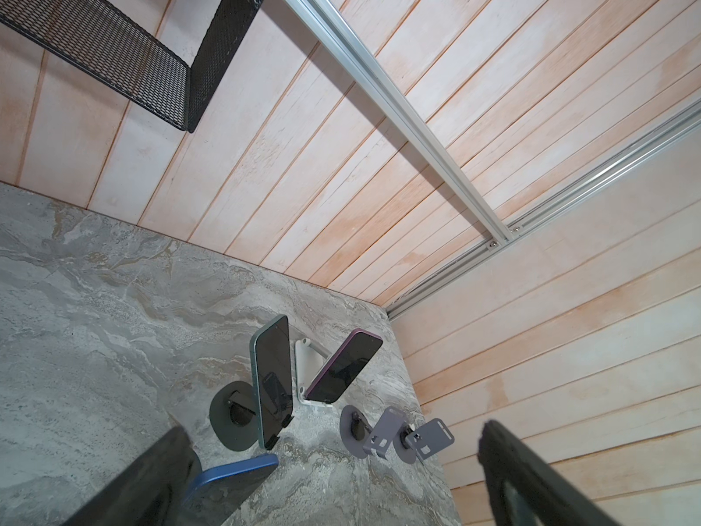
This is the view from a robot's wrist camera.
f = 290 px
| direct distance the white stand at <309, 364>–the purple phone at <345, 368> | 0.087 meters |
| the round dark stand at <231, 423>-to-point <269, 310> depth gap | 0.162 meters |
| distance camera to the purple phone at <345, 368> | 0.484 meters |
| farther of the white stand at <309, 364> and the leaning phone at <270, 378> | The white stand |
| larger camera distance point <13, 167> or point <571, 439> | Point <571, 439> |
